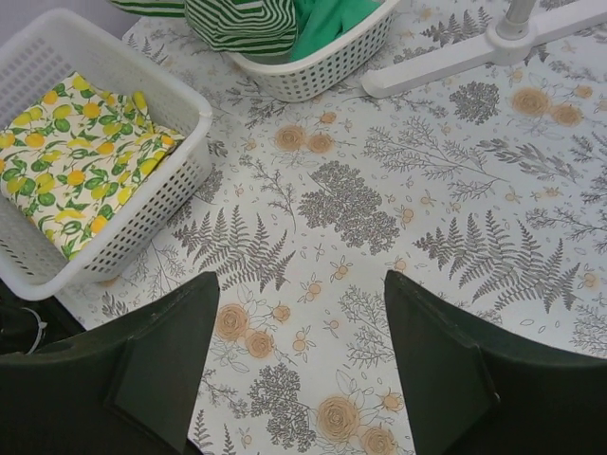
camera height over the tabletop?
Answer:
15.5 inches.
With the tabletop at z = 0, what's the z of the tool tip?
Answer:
9.9 inches.
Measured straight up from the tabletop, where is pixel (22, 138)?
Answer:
2.8 inches.
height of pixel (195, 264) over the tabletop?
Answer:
0.0 inches.
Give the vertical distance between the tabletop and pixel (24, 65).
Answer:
3.2 inches.
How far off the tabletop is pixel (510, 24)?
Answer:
1.7 inches.
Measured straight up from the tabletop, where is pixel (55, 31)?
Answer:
3.5 inches.
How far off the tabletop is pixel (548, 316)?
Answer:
0.0 inches.
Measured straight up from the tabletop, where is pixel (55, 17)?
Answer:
4.0 inches.
